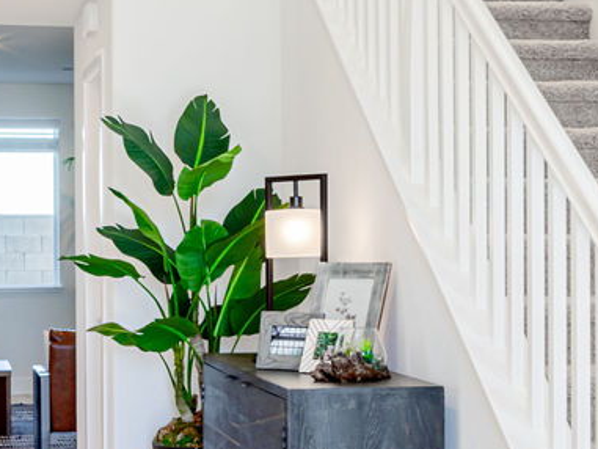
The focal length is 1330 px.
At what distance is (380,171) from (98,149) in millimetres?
2285

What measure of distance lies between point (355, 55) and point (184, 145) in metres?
0.88

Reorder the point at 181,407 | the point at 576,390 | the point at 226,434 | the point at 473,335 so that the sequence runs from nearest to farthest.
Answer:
1. the point at 576,390
2. the point at 473,335
3. the point at 226,434
4. the point at 181,407

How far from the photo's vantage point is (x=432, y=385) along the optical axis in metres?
3.51

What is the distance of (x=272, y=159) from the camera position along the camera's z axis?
5.43 metres

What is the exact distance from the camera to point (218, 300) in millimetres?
5291

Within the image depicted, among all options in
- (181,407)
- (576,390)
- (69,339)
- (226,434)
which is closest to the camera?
(576,390)

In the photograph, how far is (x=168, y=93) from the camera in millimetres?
5319

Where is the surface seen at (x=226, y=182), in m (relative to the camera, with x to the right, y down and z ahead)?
(-0.29, -0.17, 5.38)

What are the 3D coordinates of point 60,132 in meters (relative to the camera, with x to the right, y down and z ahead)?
(-2.12, -0.81, 11.72)

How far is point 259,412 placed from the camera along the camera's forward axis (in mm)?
3809

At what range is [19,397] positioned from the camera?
1117 centimetres

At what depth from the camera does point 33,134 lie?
11699 millimetres

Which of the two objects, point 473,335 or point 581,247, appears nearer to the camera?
point 581,247

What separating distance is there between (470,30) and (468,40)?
0.34ft

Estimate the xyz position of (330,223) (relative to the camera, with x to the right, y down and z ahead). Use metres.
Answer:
(0.11, 0.00, 4.75)

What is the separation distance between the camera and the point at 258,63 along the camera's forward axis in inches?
213

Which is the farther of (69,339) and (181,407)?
(69,339)

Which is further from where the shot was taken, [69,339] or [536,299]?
[69,339]

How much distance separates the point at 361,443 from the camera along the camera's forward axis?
3.46 m

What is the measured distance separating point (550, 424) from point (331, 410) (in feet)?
2.05

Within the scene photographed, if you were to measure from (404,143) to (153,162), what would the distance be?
128 centimetres

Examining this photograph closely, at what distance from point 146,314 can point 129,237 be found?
1.64ft
